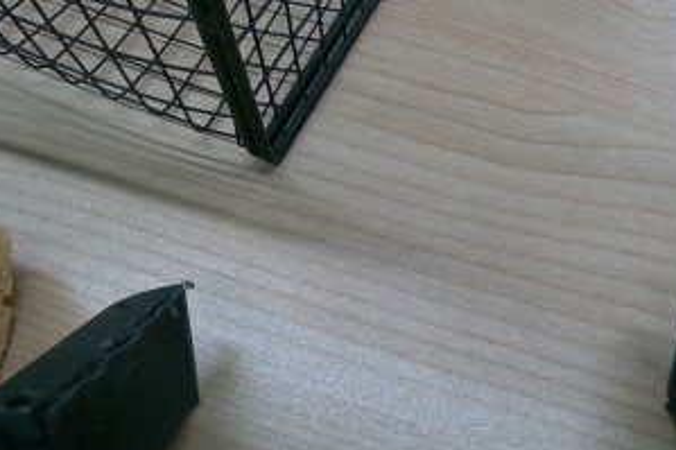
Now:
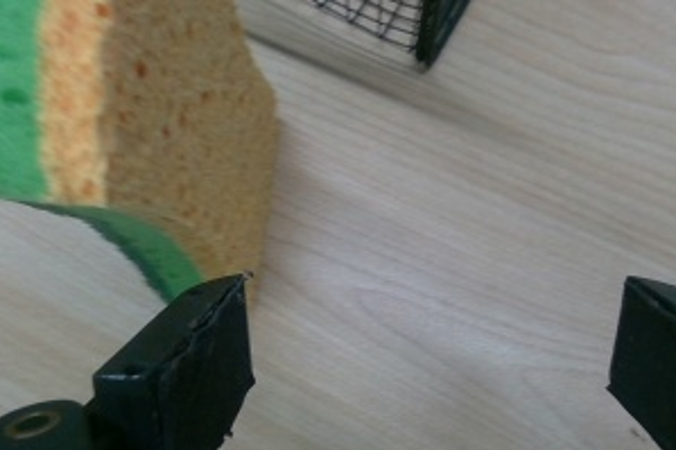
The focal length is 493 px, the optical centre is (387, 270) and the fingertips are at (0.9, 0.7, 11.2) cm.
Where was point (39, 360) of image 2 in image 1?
out of view
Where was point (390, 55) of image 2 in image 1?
[218, 153]
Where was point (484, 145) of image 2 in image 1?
[367, 275]
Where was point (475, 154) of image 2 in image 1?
[352, 291]
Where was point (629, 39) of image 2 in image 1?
[575, 93]
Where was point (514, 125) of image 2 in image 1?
[414, 236]
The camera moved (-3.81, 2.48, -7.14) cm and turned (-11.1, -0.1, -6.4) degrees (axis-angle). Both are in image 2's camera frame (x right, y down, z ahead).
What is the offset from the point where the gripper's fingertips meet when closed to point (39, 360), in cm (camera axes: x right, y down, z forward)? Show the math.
Same point in image 1: out of view, so can't triangulate
Depth by eye ≈ 15.2 cm
Right of the camera ≈ -10.9 cm
Down from the camera ≈ 2.8 cm
Offset = (right, down, depth) − fingertips = (-10.9, 2.8, 15.2) − (0.9, 0.7, 11.2) = (-11.8, 2.1, 4.0) cm
Between the fingers? no
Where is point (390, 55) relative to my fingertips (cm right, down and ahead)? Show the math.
Same point in image 1: (218, 153)
Lens distortion: small
With the camera's turn undone = (218, 153) rotated by (11.1, 0.1, 6.4) degrees = (227, 26)
Parallax in x = 227 − 390 = -163 px
Pixels from centre = 227 − 387 = -160 px
Depth = (focal length × move right − pixels from centre × move ahead) ÷ parallax = (493 × (-3.81) − (-160) × (-7.14)) ÷ (-163) = (-1878.33 − 1142.4) ÷ (-163) = -3020.73 ÷ (-163) = 18.5 cm
Right of the camera = (x − centre x) × depth ÷ focal length = (390 − 387) × 18.5 ÷ 493 = 0.1 cm
Down from the camera = (y − centre y) × depth ÷ focal length = (55 − 270) × 18.5 ÷ 493 = -8.1 cm
Offset = (right, down, depth) − fingertips = (0.1, -8.1, 18.5) − (0.9, 0.7, 11.2) = (-0.8, -8.8, 7.3) cm
Between the fingers? no
